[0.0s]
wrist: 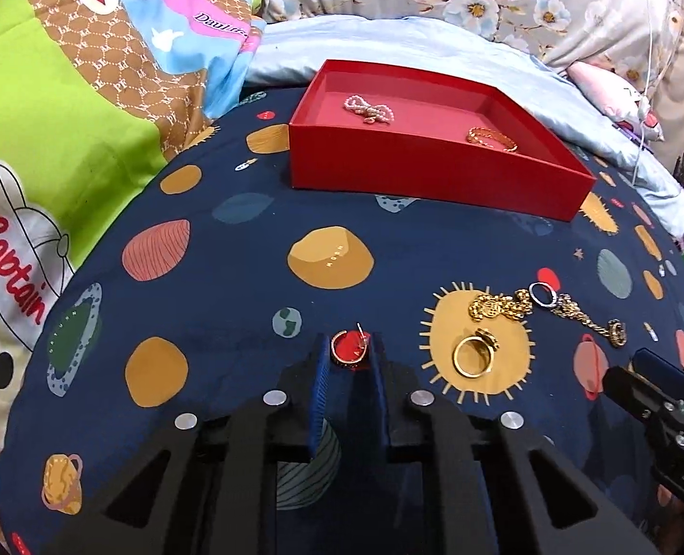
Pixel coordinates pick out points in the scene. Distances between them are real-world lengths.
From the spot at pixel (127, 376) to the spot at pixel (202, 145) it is 22.3 cm.
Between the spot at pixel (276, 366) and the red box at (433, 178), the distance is 14.9 cm.
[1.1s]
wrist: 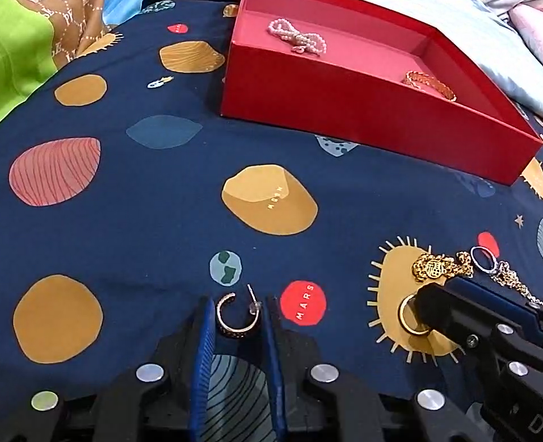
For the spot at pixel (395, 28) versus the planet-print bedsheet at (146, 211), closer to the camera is the planet-print bedsheet at (146, 211).
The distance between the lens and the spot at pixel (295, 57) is 17.0 cm.
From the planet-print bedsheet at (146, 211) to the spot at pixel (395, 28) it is 37.6 cm.
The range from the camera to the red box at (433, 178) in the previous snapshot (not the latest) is 18.2 cm.
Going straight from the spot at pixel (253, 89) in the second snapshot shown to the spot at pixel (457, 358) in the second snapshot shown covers 17.4 cm.
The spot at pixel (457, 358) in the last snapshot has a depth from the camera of 13.7 cm.
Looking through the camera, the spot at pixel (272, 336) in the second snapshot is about 9.8 cm away.
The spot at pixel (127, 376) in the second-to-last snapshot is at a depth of 10.7 cm.
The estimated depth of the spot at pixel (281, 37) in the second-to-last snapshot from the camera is 48.7 cm.
